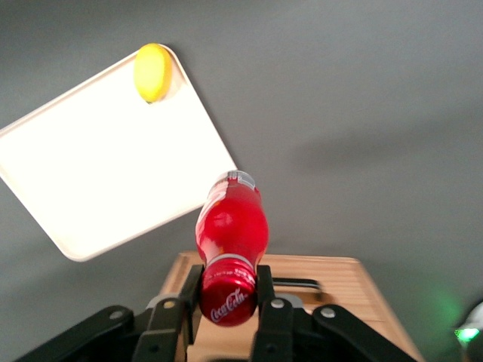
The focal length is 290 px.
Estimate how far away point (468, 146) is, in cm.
47.8
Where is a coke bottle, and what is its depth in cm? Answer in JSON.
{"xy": [232, 231], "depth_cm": 16.9}
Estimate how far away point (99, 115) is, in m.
0.469
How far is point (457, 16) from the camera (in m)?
0.418
